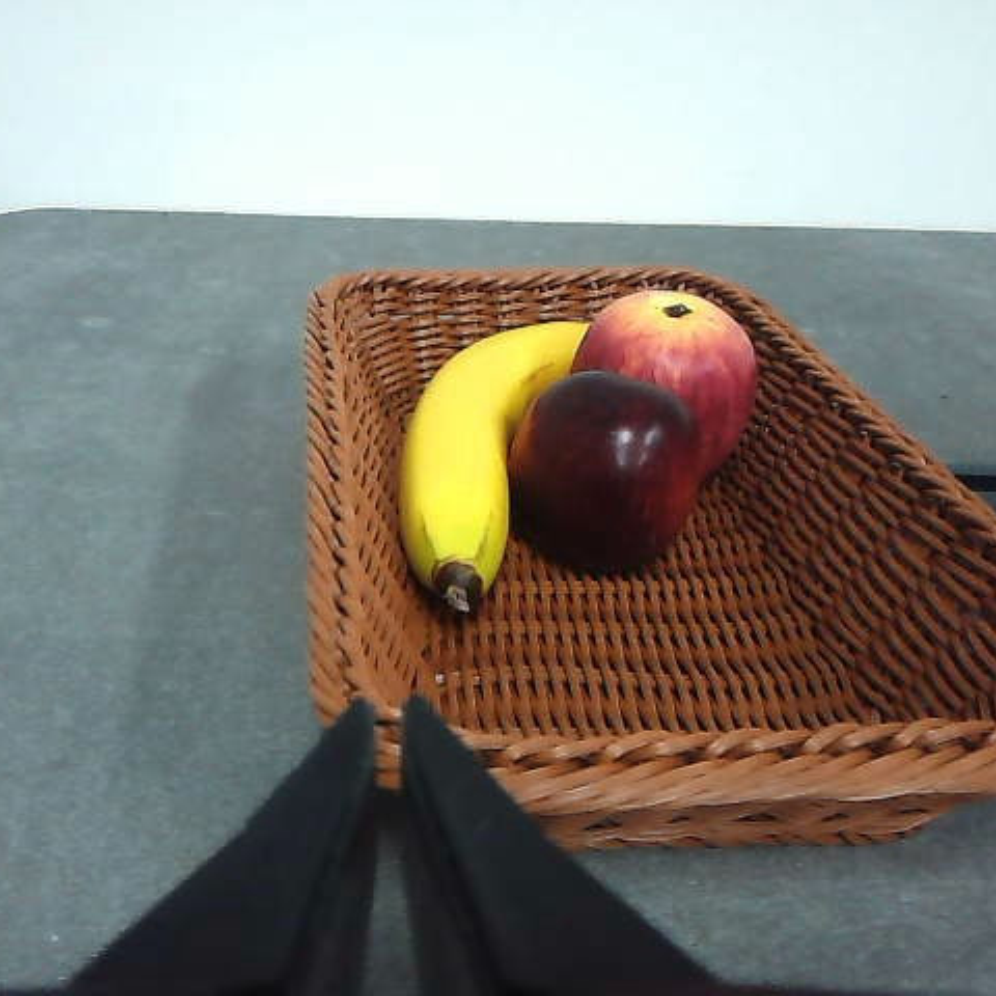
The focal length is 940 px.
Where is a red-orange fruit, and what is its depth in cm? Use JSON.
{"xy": [675, 353], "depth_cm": 33.5}
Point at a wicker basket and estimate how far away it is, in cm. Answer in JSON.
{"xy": [872, 625], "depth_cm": 28.5}
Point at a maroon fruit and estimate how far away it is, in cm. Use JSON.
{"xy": [606, 467], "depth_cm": 29.7}
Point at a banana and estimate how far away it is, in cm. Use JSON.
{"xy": [461, 445], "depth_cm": 32.0}
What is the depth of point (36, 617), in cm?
31.5
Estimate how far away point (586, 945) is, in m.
0.07
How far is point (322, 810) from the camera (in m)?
0.09
